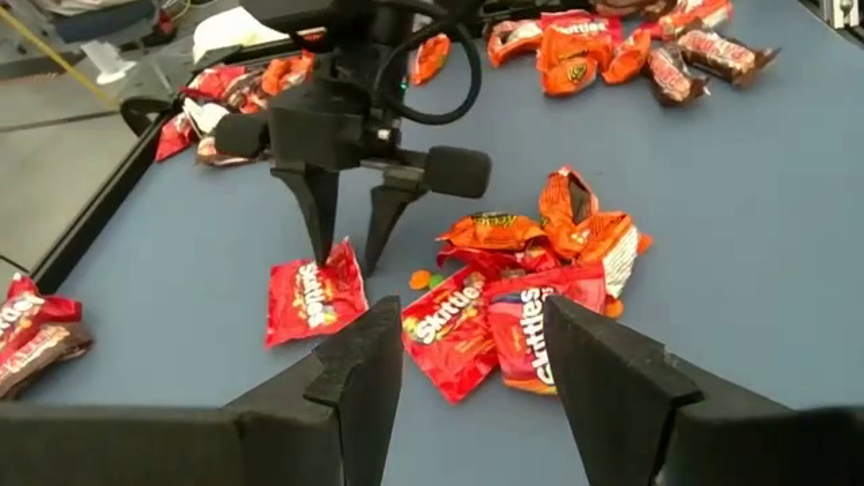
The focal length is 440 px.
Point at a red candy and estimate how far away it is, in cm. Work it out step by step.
Location: (319, 303)
Edges: (269, 309), (360, 279)
Span in the image = sqrt((360 - 269)^2 + (309 - 279)^2) = 96 px
Actual span: about 6.9 cm
Depth = focal length * actual span / span in the image = 440 * 6.9 / 96 = 31.6 cm
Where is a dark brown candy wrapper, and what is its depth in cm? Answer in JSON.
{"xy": [677, 87], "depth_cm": 36.6}
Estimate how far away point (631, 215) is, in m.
0.312
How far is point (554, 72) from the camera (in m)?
0.415
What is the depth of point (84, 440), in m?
0.035
